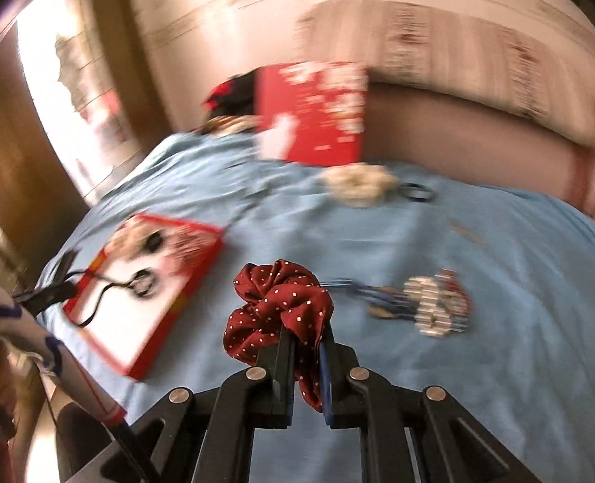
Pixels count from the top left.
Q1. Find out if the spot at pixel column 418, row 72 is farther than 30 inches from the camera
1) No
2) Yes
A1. 1

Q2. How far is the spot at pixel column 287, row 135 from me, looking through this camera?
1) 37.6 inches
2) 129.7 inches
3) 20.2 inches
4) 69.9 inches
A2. 3

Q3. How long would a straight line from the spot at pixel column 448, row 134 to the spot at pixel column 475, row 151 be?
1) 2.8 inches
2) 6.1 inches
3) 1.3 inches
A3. 1

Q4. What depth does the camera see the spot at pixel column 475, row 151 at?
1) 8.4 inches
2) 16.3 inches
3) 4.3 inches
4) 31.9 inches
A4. 2

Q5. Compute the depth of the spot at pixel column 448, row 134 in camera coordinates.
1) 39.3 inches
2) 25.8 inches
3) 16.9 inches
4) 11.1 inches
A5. 3

